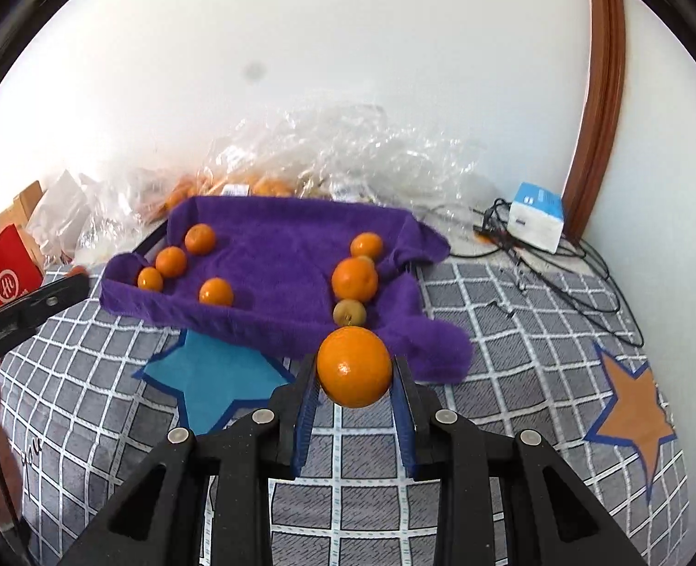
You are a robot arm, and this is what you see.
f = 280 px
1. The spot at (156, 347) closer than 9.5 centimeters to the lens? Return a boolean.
false
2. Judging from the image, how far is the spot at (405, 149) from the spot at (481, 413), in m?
Straight line: 0.35 meters.
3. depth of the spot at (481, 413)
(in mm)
It's about 181 millimeters away.
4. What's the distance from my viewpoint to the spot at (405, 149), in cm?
Its depth is about 37 centimeters.
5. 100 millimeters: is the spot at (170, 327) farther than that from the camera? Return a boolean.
true
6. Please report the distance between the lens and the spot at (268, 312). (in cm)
Its depth is about 25 centimeters.
